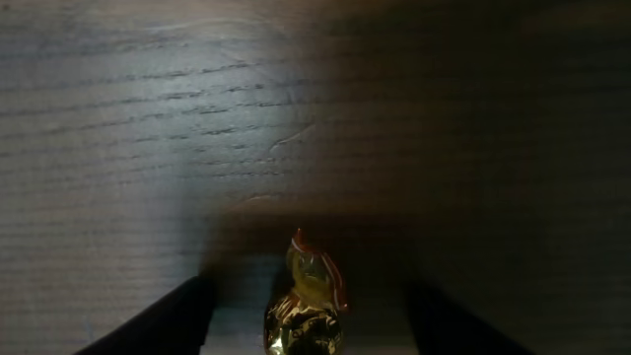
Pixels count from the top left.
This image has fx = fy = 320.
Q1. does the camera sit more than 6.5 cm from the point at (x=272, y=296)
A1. Yes

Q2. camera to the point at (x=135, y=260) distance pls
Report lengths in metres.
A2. Around 0.094 m

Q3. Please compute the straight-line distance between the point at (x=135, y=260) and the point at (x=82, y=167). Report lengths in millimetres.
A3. Around 30 mm

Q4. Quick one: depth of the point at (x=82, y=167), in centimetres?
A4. Around 8.5 cm

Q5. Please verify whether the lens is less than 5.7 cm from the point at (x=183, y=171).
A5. No

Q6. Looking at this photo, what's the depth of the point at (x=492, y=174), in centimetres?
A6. Around 8.6 cm

